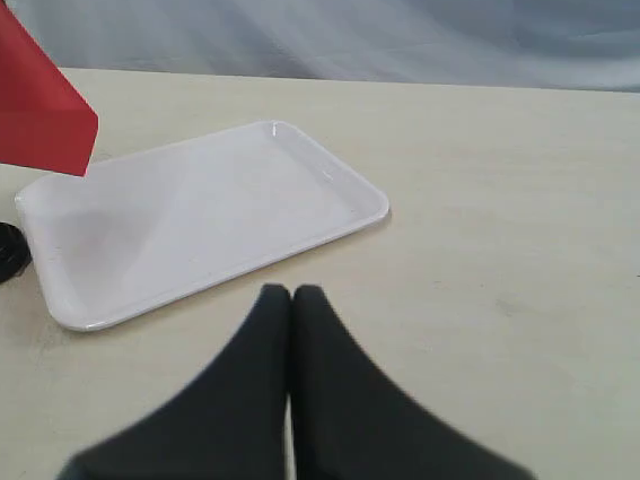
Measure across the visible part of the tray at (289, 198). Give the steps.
Physical size ≈ 26.4 cm
Opposite edges: (35, 264), (349, 167)
Size in the image = sqrt((349 - 35)^2 + (264 - 167)^2) = 329 px
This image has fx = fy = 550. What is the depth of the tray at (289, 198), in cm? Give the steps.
Depth = focal length * physical size / size in the image = 550 * 26.4 / 329 = 44.1 cm
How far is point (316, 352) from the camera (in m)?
0.088
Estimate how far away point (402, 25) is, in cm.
116.7
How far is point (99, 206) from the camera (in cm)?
46.0
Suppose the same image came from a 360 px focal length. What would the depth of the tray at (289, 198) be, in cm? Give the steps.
Depth = focal length * physical size / size in the image = 360 * 26.4 / 329 = 28.9 cm
